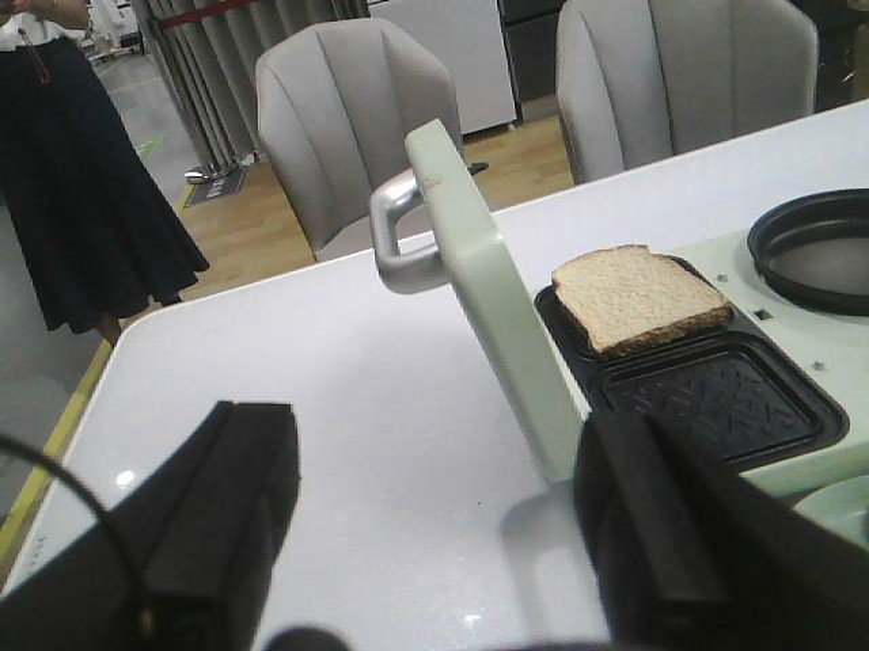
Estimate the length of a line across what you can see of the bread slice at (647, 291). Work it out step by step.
True size ≈ 10.4 cm
Edges: (571, 315), (696, 277)
Size in the image = √((696 - 571)² + (315 - 277)²) = 131 px
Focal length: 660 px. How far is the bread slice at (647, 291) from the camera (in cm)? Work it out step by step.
Distance from the camera = focal length · true size / size in the image = 660 · 10.4 / 131 = 52.4 cm
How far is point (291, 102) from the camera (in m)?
1.599
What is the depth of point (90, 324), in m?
2.072
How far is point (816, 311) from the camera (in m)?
0.488
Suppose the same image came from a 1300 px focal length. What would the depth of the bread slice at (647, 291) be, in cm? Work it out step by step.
Distance from the camera = focal length · true size / size in the image = 1300 · 10.4 / 131 = 103.2 cm
